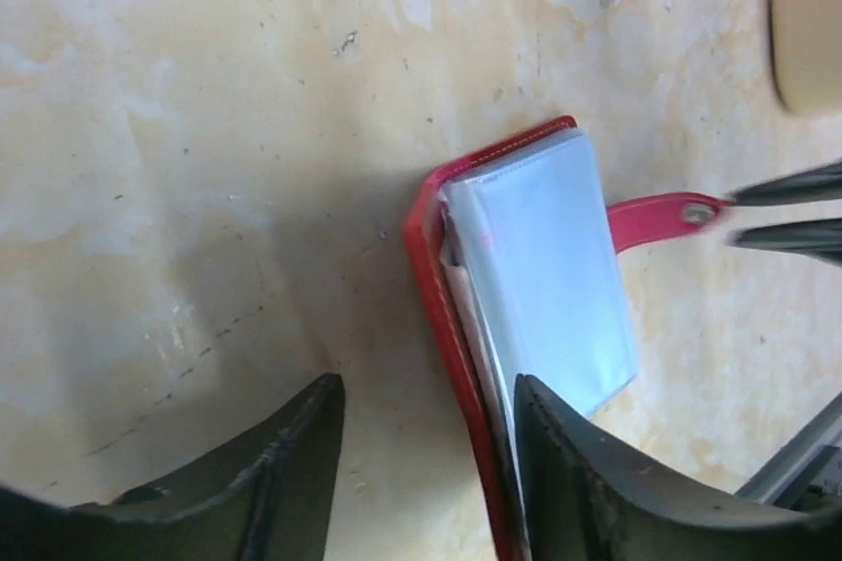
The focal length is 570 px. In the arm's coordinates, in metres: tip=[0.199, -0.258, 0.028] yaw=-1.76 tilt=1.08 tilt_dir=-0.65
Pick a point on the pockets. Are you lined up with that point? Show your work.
Pockets: at (542, 262)
Where the gripper would land if it went straight down: (380, 383)
Error right in the picture ≈ 0.053 m
Error up in the picture ≈ 0.039 m
Picture right, in the arm's axes = (cos(yaw), sin(yaw)) = (cos(-1.76), sin(-1.76)) = (-0.188, -0.982)
Picture up, in the arm's axes = (-sin(yaw), cos(yaw)) = (0.982, -0.188)
Move = error right · picture right + error up · picture up = 0.053 · (-0.188, -0.982) + 0.039 · (0.982, -0.188) = (0.028, -0.059) m
New position = tip + move = (0.199, -0.258) + (0.028, -0.059) = (0.227, -0.317) m
Distance to move = √(0.028² + (-0.059)²) = 0.065 m
Lined up (within 0.02 m)? 0.065 ≥ 0.02, so no
